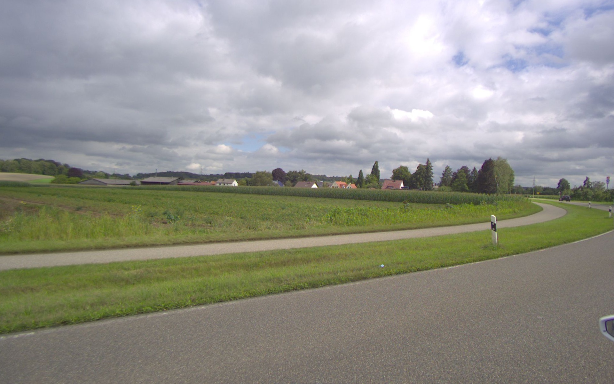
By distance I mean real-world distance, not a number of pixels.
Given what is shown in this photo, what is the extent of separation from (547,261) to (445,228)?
313 inches

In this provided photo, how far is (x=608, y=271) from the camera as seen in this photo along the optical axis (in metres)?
6.72

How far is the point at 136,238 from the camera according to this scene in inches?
396

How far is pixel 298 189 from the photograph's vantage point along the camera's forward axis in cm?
7978

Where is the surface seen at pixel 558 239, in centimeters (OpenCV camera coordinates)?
(917, 159, 1157)

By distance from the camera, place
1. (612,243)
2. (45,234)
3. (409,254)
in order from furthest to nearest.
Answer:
(612,243) > (45,234) > (409,254)

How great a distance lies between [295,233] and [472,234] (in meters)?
7.22

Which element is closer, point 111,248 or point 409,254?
point 409,254

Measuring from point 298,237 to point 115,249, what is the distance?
5.81m

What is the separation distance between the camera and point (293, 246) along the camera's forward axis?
30.3 feet

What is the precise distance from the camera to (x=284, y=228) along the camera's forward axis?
13.0 m

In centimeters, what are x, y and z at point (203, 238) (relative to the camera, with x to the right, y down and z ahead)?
(-361, 145, 1072)

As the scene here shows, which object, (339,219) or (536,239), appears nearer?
(536,239)

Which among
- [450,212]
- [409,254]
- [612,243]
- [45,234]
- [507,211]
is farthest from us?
[507,211]

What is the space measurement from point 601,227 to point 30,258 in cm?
2324

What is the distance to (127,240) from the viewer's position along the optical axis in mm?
9695

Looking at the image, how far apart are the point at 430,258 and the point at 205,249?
5.98 metres

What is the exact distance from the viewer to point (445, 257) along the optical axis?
7.74 metres

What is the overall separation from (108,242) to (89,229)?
147 centimetres

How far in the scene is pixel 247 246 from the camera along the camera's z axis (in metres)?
9.37

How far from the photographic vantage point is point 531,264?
7.22m

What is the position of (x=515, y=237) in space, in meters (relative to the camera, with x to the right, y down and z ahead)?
(7.80, 1.57, 11.89)

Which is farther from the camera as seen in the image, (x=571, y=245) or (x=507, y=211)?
(x=507, y=211)
